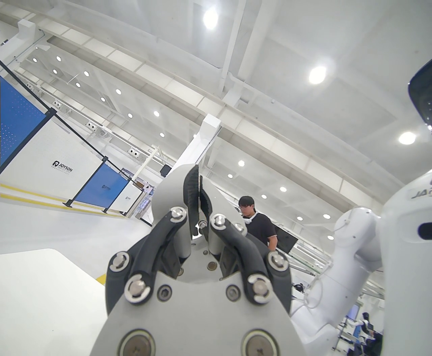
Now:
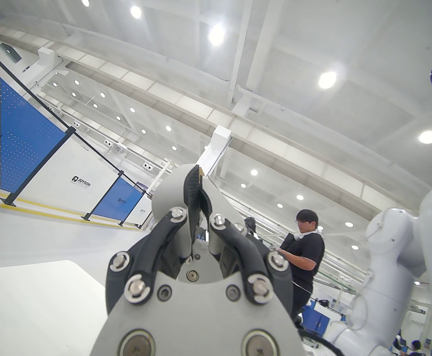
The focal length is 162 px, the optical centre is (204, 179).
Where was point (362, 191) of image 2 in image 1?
[341, 186]
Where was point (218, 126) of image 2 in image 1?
[208, 114]
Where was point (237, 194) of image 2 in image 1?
[224, 184]
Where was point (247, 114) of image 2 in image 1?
[238, 105]
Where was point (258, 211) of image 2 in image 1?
hidden
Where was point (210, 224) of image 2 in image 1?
on the gripper
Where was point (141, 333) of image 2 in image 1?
on the gripper
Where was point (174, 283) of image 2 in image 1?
on the gripper
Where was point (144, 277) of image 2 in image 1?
on the gripper
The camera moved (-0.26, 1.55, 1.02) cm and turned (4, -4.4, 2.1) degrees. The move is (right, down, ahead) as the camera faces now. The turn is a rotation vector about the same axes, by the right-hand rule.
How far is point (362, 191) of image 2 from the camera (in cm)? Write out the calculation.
Same point in image 1: (341, 186)
Lens distortion: too large to triangulate
Depth by eye ≈ 392.2 cm
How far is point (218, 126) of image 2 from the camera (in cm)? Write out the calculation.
Same point in image 1: (208, 114)
Lens distortion: small
With the camera's turn undone = (208, 114) rotated by (-4, 4.4, -2.1) degrees = (218, 126)
Shift in x = 218 - 218 = 0 px, too small to triangulate
Depth by eye ≈ 436.7 cm
